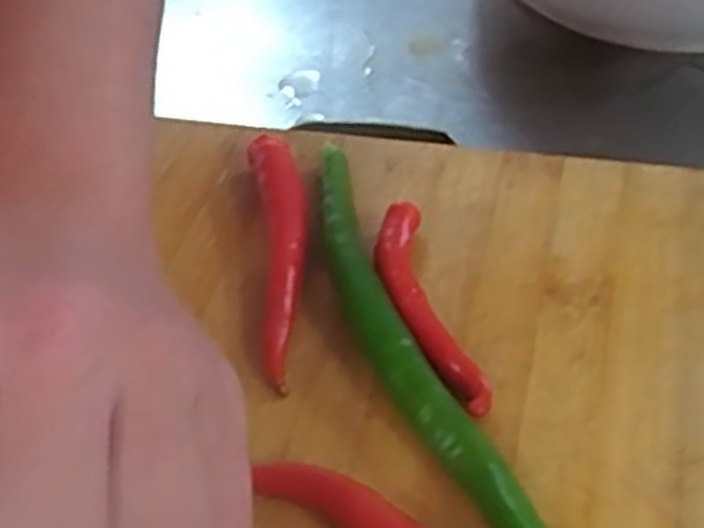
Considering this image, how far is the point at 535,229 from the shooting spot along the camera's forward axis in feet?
0.871

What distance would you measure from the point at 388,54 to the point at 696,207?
0.166 metres

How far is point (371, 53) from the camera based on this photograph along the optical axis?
1.266ft

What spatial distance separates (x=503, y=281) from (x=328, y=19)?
0.201 metres

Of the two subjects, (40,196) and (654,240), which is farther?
(654,240)

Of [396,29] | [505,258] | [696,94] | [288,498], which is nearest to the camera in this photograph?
[288,498]

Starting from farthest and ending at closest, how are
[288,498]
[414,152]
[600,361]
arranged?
[414,152] > [600,361] > [288,498]

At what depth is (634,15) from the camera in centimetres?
33.7

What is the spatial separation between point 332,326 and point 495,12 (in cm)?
22.0

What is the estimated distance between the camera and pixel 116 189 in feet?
0.759

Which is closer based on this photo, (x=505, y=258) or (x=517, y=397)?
(x=517, y=397)

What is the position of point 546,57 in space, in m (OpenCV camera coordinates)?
(0.084, -0.090, 0.381)

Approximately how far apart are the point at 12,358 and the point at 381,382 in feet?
0.329

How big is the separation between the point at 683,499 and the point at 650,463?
1.1 cm

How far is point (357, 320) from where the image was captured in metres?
0.239

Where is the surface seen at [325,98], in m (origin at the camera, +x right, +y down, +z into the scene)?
(-0.011, -0.069, 0.366)

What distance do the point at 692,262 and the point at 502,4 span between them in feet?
0.650

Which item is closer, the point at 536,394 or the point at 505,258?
the point at 536,394

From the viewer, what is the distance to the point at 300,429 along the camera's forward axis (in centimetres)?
22.7

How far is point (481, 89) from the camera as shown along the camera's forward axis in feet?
1.200

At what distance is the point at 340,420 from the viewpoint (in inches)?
8.92

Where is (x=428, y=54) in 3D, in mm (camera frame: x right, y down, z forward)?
(33, -91, 380)

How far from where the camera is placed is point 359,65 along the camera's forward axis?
0.380 meters
